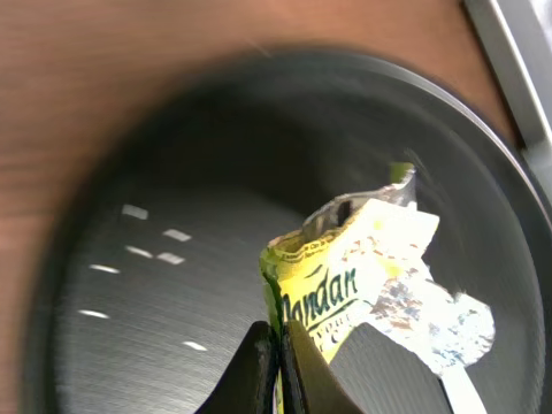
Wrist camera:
Work out how far the point at (331, 102) is from the camera's viewpoint. Give it in centimeters. Tell me briefly.
Answer: 26.4 cm or so.
What's the camera depth reading for the point at (234, 35) in centimeters? Answer in a sentence.
Answer: That's 25.8 cm.
Identify whichever of the point at (514, 254) and the point at (109, 177) lies farther from the camera. Tell me briefly.
Answer: Looks like the point at (514, 254).
Give me the range from the camera to the point at (398, 138). Give it in centimeters. Answer in a sentence.
Answer: Its depth is about 27.5 cm.
From the camera, how far is the point at (543, 191) in centimeters? Tell me briefly.
Answer: 28.8 cm.
What's the depth to the point at (534, 207) in centimeters? Tell me briefly.
Answer: Estimated at 28.9 cm.
What is the direct line distance between the point at (534, 207) and the point at (109, 177) in centimeters? Tell me briefly.
Answer: approx 30.8 cm
What distance separates the point at (514, 254) from the point at (543, 191) in centimeters? Answer in a sentence.
Answer: I get 5.4 cm.
